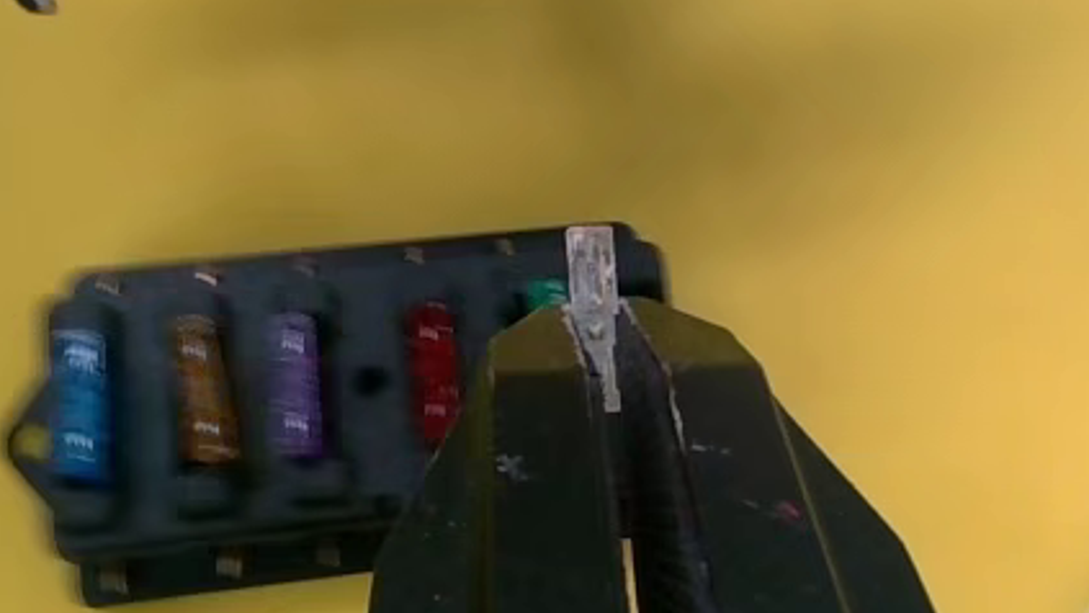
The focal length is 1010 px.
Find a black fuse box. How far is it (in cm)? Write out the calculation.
Position in the image: (166, 524)
Endpoints: (277, 256), (306, 576)
Span in pixels = sqrt((306 - 277)^2 + (576 - 256)^2) = 321 px
Real span ≈ 4.8 cm
Depth = focal length * real span / span in pixels = 1010 * 4.8 / 321 = 15.1 cm
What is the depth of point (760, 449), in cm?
7.0
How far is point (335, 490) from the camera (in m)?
0.139
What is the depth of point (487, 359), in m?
0.080
